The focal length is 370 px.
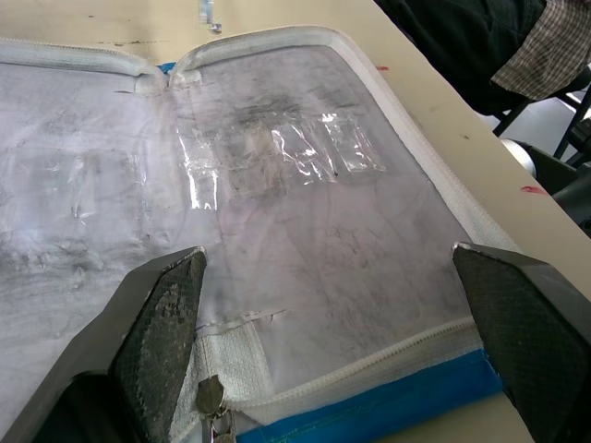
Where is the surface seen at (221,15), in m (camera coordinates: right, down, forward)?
(-0.044, -0.119, 0.209)

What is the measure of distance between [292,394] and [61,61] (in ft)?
0.50

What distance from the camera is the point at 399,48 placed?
0.654ft

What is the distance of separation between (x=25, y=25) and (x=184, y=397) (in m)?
0.22

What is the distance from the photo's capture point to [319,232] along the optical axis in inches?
4.29

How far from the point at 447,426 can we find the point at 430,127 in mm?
113

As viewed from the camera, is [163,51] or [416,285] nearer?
[416,285]

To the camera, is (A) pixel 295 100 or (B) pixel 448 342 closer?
(B) pixel 448 342

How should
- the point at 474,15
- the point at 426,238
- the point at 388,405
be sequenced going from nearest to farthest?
the point at 388,405
the point at 426,238
the point at 474,15

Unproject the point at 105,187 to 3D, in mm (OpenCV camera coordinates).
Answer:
(-58, -10, 109)

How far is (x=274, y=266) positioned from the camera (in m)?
0.10

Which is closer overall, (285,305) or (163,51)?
(285,305)

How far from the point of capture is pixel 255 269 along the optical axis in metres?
0.10

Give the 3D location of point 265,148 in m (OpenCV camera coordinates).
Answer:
(-0.011, -0.025, 0.127)

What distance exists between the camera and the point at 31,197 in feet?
0.34

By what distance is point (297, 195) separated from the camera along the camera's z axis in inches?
4.56

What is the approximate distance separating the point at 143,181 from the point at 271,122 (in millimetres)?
51

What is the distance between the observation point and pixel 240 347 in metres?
0.09

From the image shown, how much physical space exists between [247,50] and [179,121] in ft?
0.18

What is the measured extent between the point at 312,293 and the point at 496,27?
734mm

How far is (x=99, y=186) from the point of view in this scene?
10.9cm

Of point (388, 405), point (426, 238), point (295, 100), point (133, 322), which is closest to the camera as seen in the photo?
point (133, 322)

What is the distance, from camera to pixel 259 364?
0.09 meters
